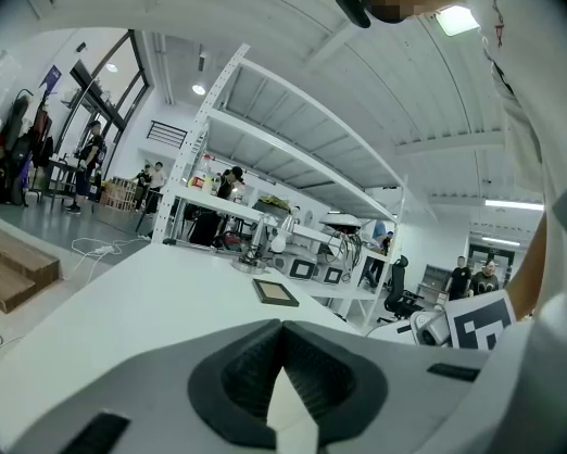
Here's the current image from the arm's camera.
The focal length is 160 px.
Input: How far is the spot at pixel (168, 262) located from the spot at pixel (345, 215) in millimetres? Answer in a sentence.
Output: That's roughly 1225 millimeters.
Input: Work out whether the spot at pixel (324, 150) or the spot at pixel (425, 186) is the more distant one. Answer in a sentence.
Output: The spot at pixel (425, 186) lies farther out.
Input: Depth ordering question: the spot at pixel (307, 122) in front of the spot at pixel (168, 262) relative to the camera? Yes or no?
Output: No.
Input: Depth to the spot at pixel (216, 144), please. Answer in millimetres. Tell me briefly.
Output: About 1070 millimeters.
Input: Tell me the distance between the spot at pixel (307, 122) and the spot at pixel (216, 144). Answer in millimetres. Tell me briefly.
Output: ~720 millimeters
Input: What distance separates the spot at pixel (282, 165) from the spot at pixel (324, 150) in millimetres? Tell me briefly.
Output: Close to 606 millimeters.
Input: What's the camera depth reading for the spot at pixel (282, 165) in millimetres? Tell me briefly.
Output: Roughly 1180 millimeters.
Input: How much distance separates the camera from the spot at pixel (345, 215) in millimetres? Answer in a sentence.
Output: The camera is 1286 millimeters from the spot at pixel (345, 215).
